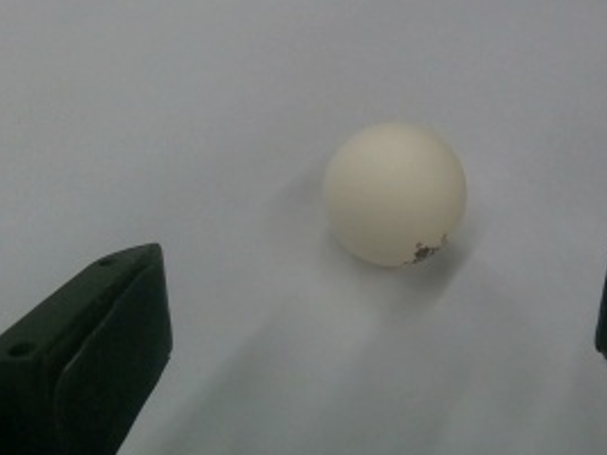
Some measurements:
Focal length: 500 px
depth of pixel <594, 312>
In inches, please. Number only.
6

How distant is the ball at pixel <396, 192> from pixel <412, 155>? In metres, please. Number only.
0.01

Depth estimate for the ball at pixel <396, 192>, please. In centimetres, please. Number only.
12

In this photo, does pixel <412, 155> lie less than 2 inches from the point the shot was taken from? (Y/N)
N.

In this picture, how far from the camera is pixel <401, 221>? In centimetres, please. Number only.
12

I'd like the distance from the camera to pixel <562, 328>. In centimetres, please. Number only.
14

